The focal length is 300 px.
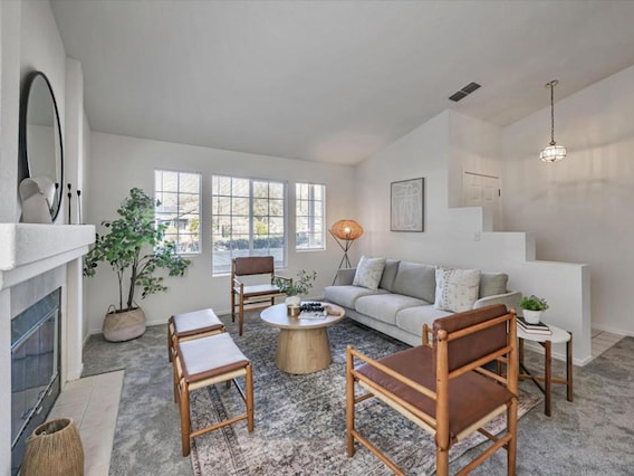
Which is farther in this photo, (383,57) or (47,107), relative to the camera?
(383,57)

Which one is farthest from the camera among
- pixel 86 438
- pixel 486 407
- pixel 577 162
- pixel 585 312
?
pixel 577 162

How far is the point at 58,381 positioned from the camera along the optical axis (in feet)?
7.88

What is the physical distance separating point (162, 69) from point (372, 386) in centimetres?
319

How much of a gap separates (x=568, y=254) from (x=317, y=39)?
4240 millimetres

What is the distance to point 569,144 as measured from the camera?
4.01 m

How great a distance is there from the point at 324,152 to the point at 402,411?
4.24 m

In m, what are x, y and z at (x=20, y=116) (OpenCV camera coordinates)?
(-1.61, -0.66, 1.67)

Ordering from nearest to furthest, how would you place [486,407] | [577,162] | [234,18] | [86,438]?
1. [486,407]
2. [86,438]
3. [234,18]
4. [577,162]

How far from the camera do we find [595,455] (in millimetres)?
1686

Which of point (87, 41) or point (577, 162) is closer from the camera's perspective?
point (87, 41)

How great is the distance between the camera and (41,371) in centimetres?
201

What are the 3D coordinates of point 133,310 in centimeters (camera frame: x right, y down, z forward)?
(-219, 86, 364)

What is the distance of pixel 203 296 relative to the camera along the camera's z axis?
4.43m

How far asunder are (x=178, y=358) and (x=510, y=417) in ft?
6.57

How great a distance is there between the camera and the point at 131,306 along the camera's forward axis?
377 centimetres

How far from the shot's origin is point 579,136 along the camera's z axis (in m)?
3.92

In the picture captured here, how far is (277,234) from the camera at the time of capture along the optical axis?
201 inches

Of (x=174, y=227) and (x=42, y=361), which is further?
(x=174, y=227)

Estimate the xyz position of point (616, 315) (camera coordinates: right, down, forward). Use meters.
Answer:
(3.76, 0.97, 3.67)

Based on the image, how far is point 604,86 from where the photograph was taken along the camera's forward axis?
3.69 meters

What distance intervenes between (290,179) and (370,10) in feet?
9.79

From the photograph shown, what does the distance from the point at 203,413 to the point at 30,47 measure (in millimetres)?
2555
